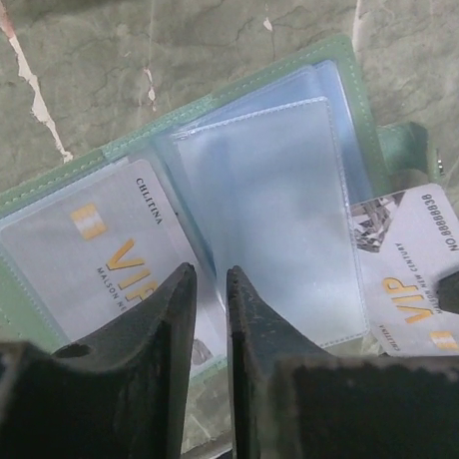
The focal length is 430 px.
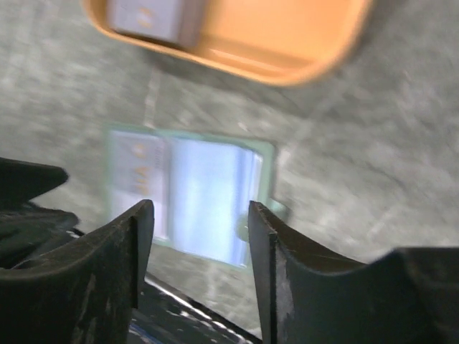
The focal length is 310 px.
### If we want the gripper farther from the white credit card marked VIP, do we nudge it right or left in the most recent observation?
Right.

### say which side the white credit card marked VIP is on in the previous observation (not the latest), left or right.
Right.

